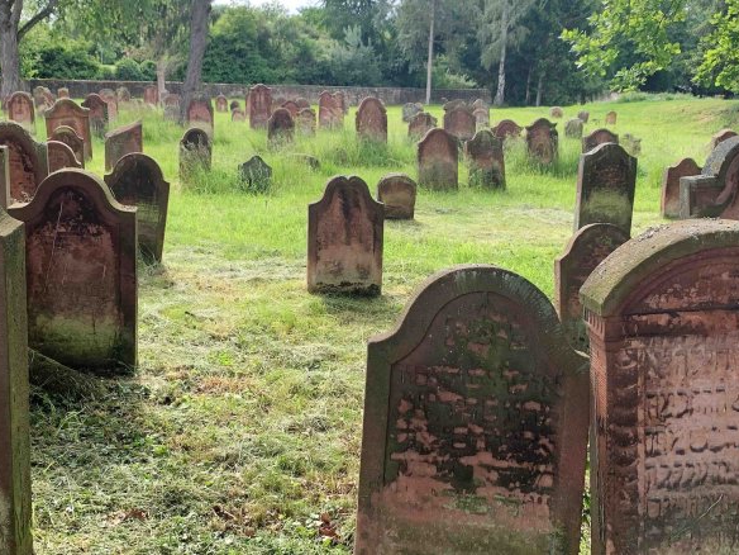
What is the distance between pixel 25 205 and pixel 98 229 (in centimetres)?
54

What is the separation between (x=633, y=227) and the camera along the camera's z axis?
1319 centimetres

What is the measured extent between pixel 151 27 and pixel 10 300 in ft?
127

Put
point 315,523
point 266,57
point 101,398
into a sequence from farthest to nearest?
point 266,57 → point 101,398 → point 315,523

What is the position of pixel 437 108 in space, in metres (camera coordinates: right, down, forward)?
(3.78, -9.48, 50.67)

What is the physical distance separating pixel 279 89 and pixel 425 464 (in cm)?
5050

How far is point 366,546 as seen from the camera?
12.3 ft

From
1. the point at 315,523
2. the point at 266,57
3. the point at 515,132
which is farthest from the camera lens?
the point at 266,57

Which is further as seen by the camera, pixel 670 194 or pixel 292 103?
pixel 292 103

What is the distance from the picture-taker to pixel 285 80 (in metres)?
57.1

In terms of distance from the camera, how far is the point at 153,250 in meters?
9.77

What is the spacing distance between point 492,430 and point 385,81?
6075 centimetres

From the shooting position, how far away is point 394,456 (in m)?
3.65

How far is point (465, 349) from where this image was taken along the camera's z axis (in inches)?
139

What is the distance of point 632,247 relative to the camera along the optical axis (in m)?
3.45

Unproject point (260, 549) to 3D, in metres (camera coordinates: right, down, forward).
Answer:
(-0.50, 1.23, 4.05)

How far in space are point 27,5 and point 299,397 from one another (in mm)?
41895

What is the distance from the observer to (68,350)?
624 centimetres

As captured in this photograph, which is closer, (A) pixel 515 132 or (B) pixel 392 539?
(B) pixel 392 539

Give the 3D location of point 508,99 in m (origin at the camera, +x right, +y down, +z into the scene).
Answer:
(9.20, -11.83, 60.19)

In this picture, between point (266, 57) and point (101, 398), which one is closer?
point (101, 398)

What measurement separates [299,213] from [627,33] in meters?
5.62

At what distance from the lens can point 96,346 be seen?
6.26 metres
